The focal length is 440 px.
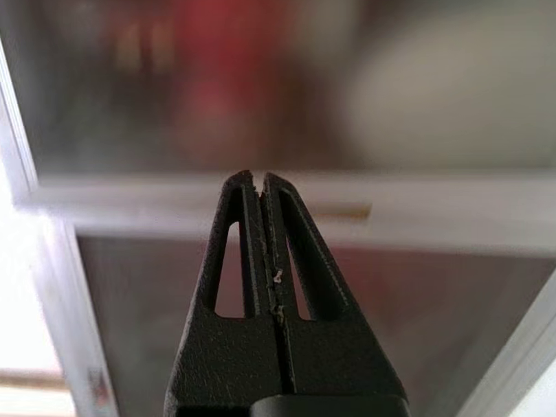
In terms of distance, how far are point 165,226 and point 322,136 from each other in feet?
0.620

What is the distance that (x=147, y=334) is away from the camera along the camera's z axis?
585 mm

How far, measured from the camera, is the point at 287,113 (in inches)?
15.57

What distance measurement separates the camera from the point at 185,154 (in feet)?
1.365

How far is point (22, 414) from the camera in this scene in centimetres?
108.2

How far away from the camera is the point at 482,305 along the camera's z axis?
0.552 m

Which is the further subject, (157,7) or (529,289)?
(529,289)

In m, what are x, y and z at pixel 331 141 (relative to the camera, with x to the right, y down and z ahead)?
(0.047, -0.062, 0.412)

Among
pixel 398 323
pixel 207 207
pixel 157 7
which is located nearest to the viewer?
pixel 157 7

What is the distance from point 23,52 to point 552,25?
42.4 centimetres

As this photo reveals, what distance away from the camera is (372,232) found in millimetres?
469

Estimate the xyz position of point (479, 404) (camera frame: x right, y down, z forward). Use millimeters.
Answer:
(290, 286, 691)

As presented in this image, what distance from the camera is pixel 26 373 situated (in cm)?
102.7

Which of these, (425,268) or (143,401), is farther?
(143,401)

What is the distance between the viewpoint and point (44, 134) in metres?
0.397

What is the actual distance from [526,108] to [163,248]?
0.372m

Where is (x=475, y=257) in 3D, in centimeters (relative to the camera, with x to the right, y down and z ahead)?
(20.7, 5.2, 50.0)

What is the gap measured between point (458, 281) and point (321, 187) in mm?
205

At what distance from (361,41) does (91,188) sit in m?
0.290

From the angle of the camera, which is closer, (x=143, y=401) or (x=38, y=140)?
(x=38, y=140)

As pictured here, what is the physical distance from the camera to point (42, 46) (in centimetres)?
34.5

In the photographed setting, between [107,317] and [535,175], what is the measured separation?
1.662ft

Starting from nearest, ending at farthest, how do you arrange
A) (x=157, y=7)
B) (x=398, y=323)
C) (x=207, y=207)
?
(x=157, y=7)
(x=207, y=207)
(x=398, y=323)
